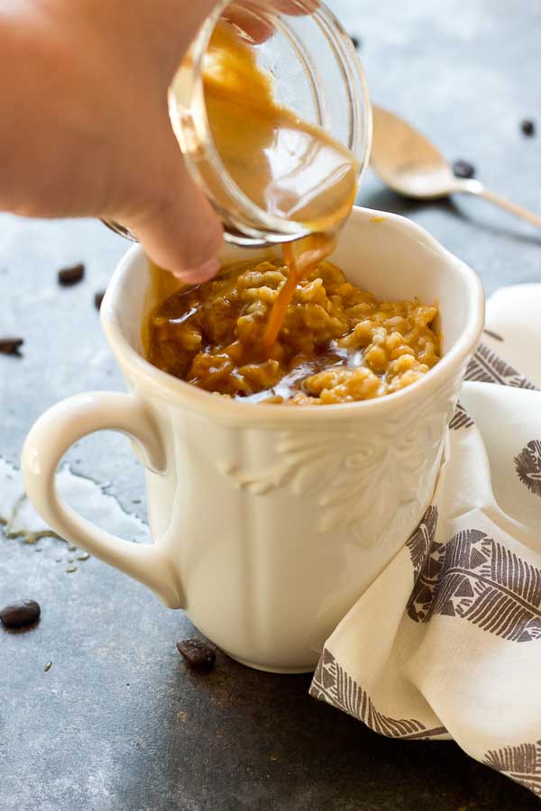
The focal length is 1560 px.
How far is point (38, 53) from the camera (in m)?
0.33
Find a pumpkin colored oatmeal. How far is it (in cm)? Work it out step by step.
Position in the image: (304, 345)
Edges: (147, 332), (439, 345)
Apparent span = sqrt((439 - 147)**2 + (345 - 332)**2) = 292 px
Physical span ~ 8.1 cm
Depth = focal length * physical span / apparent span = 1560 * 8.1 / 292 = 43.3 cm
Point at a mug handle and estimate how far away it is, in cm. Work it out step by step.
Position in the image: (64, 515)
Edges: (62, 400), (170, 607)
Apparent span = sqrt((170 - 62)**2 + (607 - 400)**2) = 233 px
Physical span ~ 6.0 cm
Depth = focal length * physical span / apparent span = 1560 * 6.0 / 233 = 40.2 cm
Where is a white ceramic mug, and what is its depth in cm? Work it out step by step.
Position in the image: (271, 464)
Edges: (134, 576), (481, 291)
Apparent span = sqrt((481 - 134)**2 + (576 - 291)**2) = 449 px
Physical span ~ 11.6 cm
Depth = focal length * physical span / apparent span = 1560 * 11.6 / 449 = 40.3 cm
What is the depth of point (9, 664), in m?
0.45
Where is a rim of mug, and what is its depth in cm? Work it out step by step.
Position in the image: (287, 412)
Edges: (127, 369), (479, 336)
Apparent span = sqrt((479 - 127)**2 + (369 - 336)**2) = 354 px
Physical span ~ 8.7 cm
Depth = focal length * physical span / apparent span = 1560 * 8.7 / 354 = 38.3 cm
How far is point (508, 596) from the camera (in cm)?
43.8
